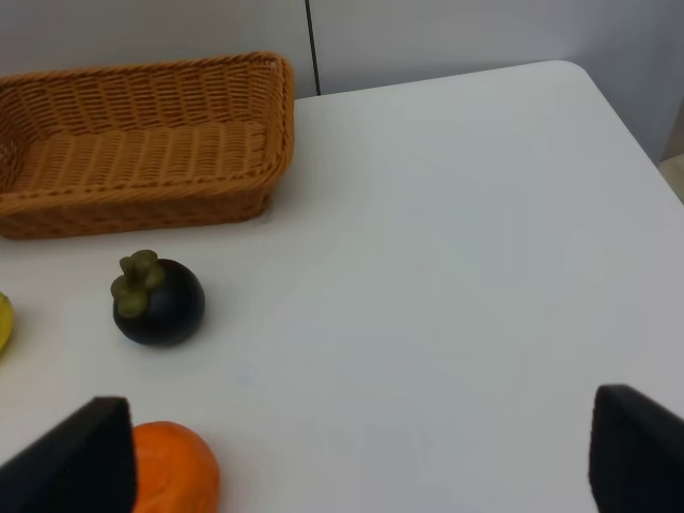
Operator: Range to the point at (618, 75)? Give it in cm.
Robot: Depth: 74.3 centimetres.
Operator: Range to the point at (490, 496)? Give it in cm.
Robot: 38.2 centimetres from the camera.
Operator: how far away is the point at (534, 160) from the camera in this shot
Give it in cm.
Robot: It's about 59.0 centimetres away.
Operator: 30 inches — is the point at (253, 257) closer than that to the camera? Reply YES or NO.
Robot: YES
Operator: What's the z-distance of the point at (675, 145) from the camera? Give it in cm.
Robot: The depth is 88.8 centimetres.
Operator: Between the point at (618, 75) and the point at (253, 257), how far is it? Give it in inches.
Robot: Best guess: 19.2 inches.
